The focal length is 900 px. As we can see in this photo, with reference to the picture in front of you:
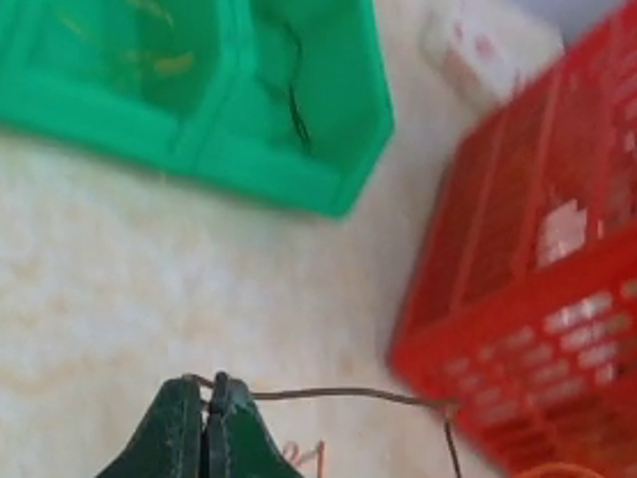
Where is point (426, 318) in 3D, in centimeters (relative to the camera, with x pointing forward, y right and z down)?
(56.5, 6.5, 4.9)

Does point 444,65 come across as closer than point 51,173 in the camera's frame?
No

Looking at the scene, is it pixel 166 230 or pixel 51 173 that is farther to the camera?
pixel 166 230

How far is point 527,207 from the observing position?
556mm

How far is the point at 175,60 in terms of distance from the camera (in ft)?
1.649

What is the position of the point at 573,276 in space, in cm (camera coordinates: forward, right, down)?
(47.0, 12.6, 2.0)

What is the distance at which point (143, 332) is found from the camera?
1.511ft

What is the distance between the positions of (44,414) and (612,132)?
1.142 ft

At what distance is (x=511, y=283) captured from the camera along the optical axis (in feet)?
1.648

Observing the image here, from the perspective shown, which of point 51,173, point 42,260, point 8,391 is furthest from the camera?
point 51,173

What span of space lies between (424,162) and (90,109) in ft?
1.096

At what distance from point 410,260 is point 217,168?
195mm

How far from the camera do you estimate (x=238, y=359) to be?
1.630ft

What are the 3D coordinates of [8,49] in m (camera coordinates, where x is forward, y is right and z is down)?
(0.406, -0.144, -0.088)

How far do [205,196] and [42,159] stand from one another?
108mm

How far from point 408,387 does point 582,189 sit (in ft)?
0.542

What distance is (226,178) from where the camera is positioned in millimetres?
511

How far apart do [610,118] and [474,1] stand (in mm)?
398

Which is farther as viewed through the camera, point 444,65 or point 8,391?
point 444,65

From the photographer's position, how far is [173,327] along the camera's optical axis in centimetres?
47.5

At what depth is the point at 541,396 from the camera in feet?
1.762

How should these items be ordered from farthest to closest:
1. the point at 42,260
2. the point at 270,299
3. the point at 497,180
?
1. the point at 497,180
2. the point at 270,299
3. the point at 42,260

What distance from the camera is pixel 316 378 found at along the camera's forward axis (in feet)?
1.747
